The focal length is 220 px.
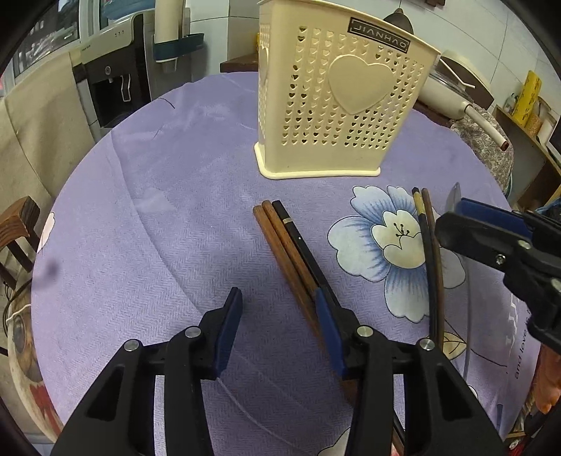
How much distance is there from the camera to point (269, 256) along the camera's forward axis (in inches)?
5.73

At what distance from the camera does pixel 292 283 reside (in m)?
0.133

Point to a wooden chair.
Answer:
[21,228]

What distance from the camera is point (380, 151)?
185 millimetres

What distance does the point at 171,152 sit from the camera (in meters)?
0.200

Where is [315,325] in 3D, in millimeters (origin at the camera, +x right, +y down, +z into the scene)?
(21, 54, 120)

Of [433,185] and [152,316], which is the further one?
[433,185]

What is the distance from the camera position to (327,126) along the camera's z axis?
0.156 meters

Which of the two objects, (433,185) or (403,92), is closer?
(403,92)

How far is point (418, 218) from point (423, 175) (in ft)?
0.292

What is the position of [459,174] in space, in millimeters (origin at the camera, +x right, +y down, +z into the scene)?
(284, -97, 240)

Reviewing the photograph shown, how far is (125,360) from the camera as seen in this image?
53 millimetres

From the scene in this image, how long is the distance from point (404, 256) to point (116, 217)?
0.818 ft

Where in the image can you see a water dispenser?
(116, 84)

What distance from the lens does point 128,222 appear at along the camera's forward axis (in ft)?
0.484

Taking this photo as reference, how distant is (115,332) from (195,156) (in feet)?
0.575

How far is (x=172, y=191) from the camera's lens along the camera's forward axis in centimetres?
16.9

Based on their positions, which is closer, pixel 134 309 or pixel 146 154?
pixel 134 309

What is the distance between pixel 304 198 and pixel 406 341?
5.49 inches
